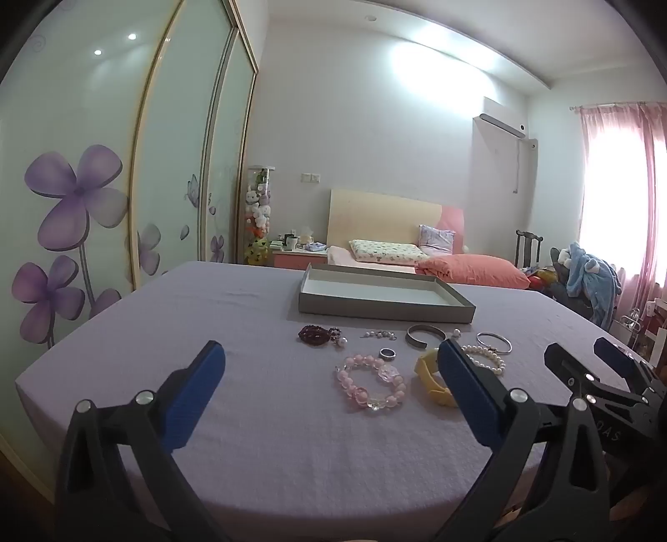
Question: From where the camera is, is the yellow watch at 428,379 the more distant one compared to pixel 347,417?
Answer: yes

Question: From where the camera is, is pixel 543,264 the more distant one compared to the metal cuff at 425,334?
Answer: yes

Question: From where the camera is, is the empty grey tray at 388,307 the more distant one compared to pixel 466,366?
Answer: yes

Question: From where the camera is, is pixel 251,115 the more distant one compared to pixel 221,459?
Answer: yes

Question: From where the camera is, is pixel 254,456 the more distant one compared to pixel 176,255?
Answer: no

